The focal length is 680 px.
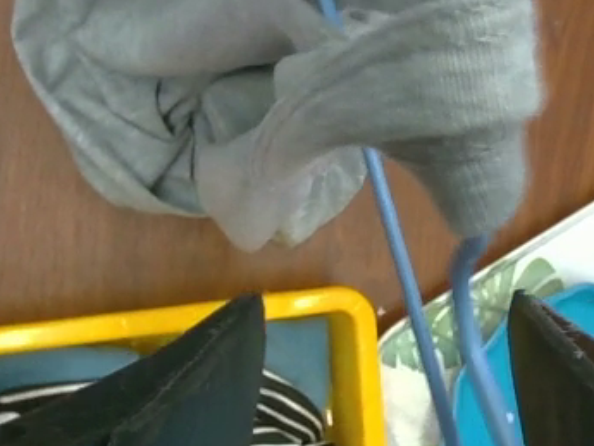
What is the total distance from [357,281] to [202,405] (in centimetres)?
31.6

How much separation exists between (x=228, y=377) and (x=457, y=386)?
31.0 cm

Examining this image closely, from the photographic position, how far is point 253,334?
0.453 ft

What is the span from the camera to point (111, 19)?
1.028 feet

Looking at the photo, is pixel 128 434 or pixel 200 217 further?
pixel 200 217

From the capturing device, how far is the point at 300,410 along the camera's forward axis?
37.8 cm

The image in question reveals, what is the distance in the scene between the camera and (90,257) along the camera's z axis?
15.36 inches

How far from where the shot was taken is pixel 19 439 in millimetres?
75

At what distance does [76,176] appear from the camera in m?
0.39

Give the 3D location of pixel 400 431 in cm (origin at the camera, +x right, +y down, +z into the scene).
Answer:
(6.4, 12.9, 41.3)

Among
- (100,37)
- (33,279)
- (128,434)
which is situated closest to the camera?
(128,434)

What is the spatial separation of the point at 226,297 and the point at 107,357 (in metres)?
0.08

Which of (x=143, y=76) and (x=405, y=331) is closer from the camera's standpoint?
(x=143, y=76)

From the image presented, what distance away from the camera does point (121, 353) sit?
35.2 cm

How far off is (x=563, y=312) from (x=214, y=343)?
1.162 ft

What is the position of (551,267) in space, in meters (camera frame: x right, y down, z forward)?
(0.167, 0.029, 0.428)

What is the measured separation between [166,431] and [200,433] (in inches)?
0.60

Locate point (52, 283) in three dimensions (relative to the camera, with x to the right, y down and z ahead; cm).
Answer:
(-13.1, 3.3, 38.7)

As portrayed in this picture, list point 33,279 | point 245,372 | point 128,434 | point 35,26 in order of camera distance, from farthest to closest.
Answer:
point 33,279
point 35,26
point 245,372
point 128,434

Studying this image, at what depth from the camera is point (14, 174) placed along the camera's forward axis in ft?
1.26

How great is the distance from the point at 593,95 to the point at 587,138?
0.03 metres

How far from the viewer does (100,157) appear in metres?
0.35

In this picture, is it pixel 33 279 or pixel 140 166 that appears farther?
pixel 33 279
